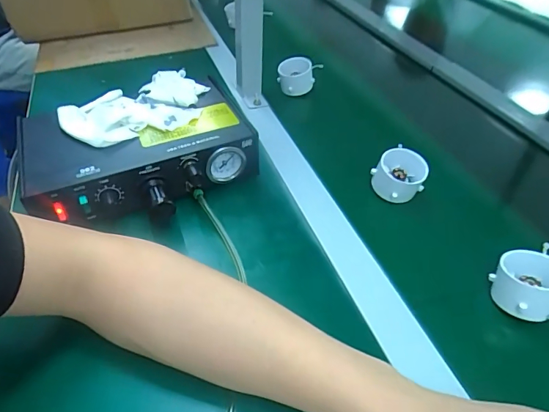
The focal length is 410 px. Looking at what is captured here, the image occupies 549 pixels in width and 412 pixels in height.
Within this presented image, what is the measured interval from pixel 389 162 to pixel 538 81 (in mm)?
1943

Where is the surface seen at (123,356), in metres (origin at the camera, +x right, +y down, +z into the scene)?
(-0.115, 0.115, 0.306)

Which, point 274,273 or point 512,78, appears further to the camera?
point 512,78

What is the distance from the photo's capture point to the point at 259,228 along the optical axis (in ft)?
1.42

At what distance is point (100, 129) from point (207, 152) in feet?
0.40

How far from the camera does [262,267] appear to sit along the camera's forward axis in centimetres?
39.3

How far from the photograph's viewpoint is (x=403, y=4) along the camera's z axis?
1315 mm

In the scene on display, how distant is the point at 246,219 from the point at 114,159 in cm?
14.9

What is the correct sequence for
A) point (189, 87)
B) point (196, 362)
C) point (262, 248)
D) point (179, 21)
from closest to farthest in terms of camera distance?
point (196, 362), point (262, 248), point (189, 87), point (179, 21)

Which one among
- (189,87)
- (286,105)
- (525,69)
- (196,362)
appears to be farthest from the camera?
(525,69)

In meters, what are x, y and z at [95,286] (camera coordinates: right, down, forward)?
(-0.125, 0.056, 0.280)

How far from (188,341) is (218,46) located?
617 mm

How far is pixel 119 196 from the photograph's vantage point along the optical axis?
16.02 inches

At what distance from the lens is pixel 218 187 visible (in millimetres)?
456

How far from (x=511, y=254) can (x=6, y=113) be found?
63.70 inches

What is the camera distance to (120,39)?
0.78m

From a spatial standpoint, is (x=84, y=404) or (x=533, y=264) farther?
(x=533, y=264)

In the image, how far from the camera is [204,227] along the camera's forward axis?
1.348 feet

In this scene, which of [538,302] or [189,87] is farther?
[189,87]

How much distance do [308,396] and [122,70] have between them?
678mm

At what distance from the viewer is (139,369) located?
30.7 cm

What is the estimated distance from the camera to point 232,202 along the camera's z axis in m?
0.45

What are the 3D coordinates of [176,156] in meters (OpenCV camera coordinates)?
(-0.101, -0.051, 0.414)
